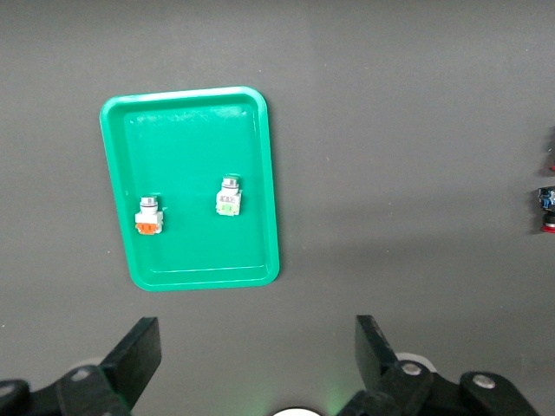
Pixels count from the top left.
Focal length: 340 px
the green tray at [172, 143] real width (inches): 10.4
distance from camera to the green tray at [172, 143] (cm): 56.0
